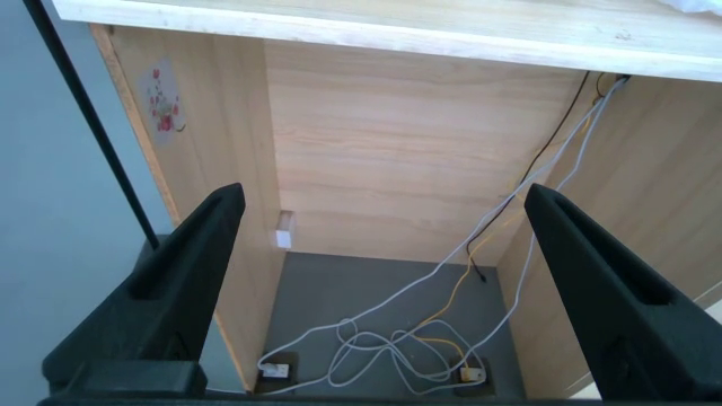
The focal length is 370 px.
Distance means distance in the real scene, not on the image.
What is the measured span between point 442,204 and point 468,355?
18.17 inches

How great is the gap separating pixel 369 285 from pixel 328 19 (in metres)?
1.103

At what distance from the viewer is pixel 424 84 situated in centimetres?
86.7

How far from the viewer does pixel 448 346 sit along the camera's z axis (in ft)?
3.831

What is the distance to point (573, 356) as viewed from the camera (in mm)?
907

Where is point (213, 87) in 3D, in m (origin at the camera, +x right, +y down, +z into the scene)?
(-0.222, -0.182, 0.560)

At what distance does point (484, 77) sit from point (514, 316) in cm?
74.5

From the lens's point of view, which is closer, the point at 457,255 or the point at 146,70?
the point at 146,70

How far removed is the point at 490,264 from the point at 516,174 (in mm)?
411

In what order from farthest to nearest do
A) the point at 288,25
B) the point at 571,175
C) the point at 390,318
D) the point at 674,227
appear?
the point at 390,318 → the point at 571,175 → the point at 674,227 → the point at 288,25

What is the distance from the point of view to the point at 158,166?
395 millimetres

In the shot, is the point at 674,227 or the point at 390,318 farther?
the point at 390,318

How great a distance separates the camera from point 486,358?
3.796 feet

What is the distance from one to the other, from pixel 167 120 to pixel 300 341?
89.3 cm

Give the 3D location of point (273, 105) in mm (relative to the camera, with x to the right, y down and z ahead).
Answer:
(-216, -252, 913)

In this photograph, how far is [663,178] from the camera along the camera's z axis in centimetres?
69.7

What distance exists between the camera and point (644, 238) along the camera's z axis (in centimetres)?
72.6

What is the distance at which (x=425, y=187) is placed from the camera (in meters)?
1.103

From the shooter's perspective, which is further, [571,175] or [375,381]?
[375,381]

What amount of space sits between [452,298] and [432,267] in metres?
0.127

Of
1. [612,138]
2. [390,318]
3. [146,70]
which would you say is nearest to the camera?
[146,70]

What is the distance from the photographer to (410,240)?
4.201ft

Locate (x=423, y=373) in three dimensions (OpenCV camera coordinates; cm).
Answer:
(17.5, 47.8, 111.4)
